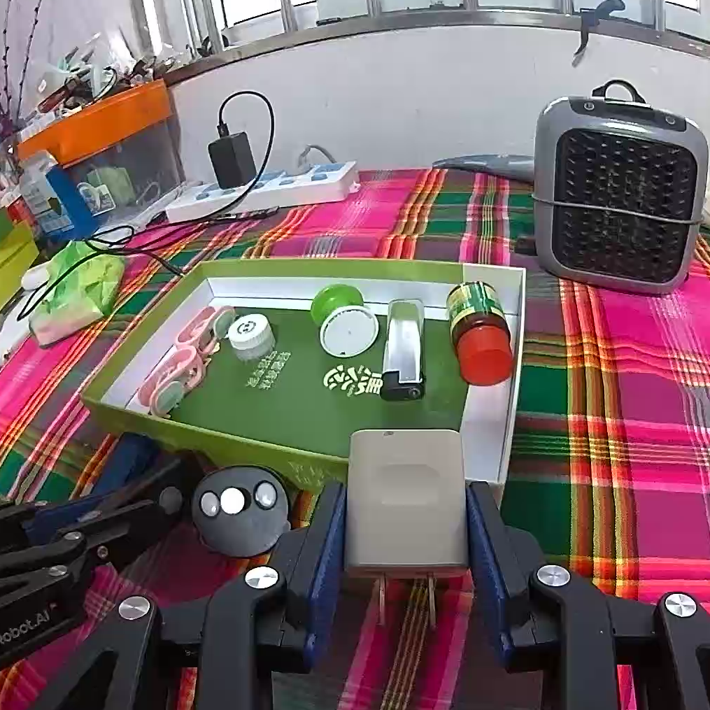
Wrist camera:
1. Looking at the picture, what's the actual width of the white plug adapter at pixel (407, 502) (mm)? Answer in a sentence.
The real-world width of the white plug adapter at pixel (407, 502) is close to 31 mm.
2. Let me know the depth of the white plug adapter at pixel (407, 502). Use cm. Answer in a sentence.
The white plug adapter at pixel (407, 502) appears at a camera distance of 10.9 cm.
